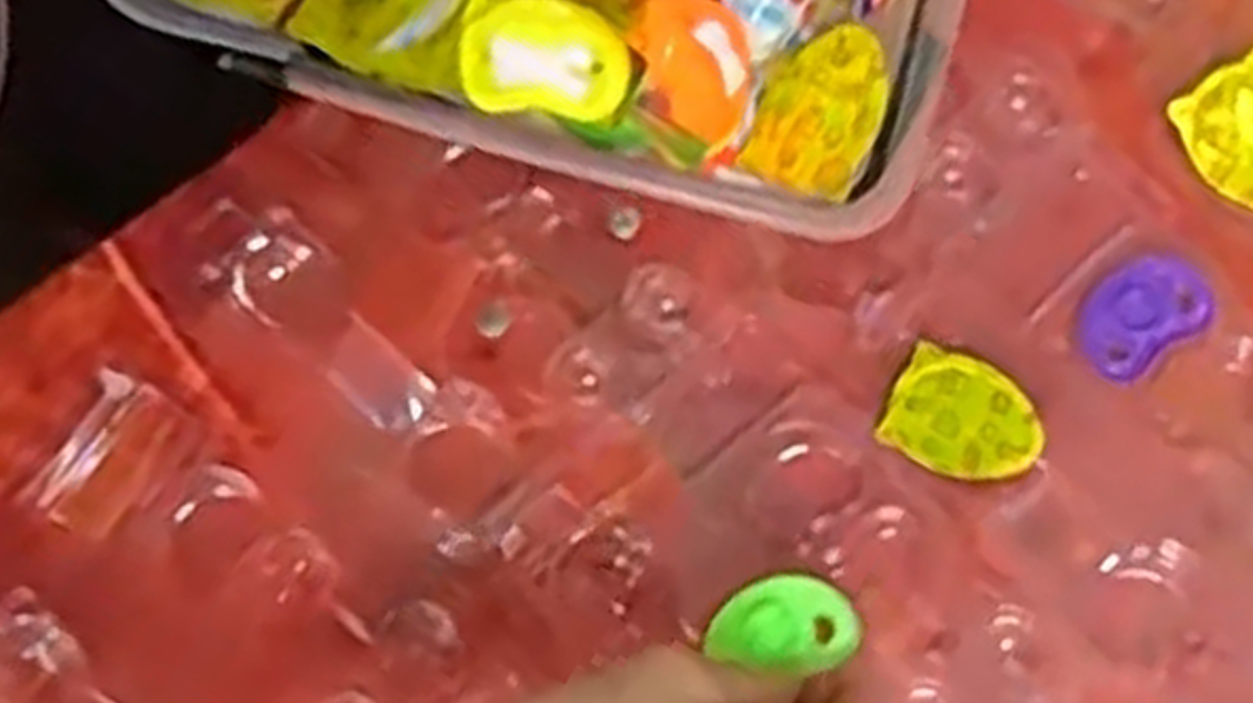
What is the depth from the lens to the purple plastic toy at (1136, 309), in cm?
53.8
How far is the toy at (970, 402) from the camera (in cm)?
52.6
